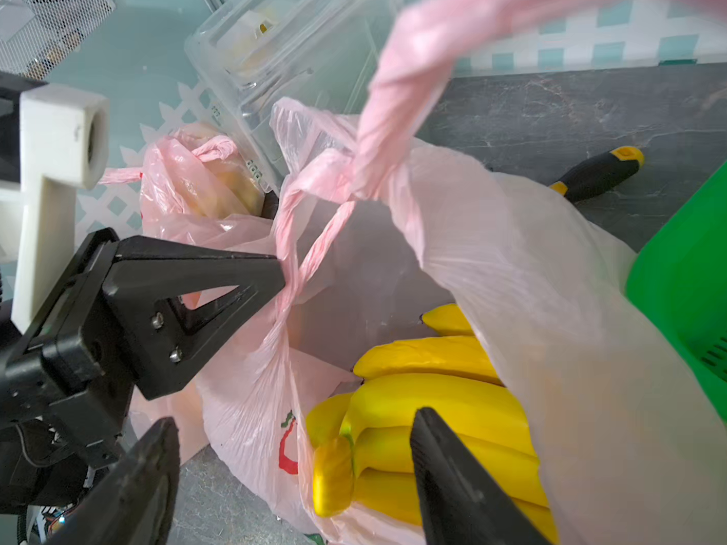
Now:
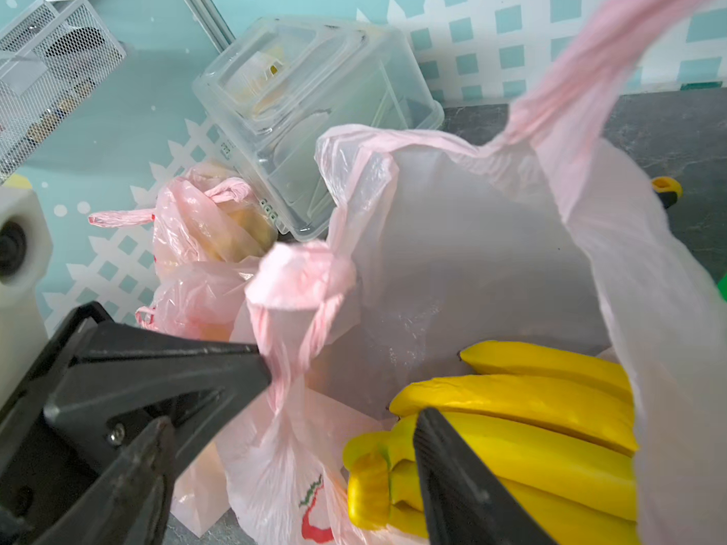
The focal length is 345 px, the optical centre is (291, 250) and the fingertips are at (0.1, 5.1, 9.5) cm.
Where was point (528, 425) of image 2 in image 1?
[478, 381]
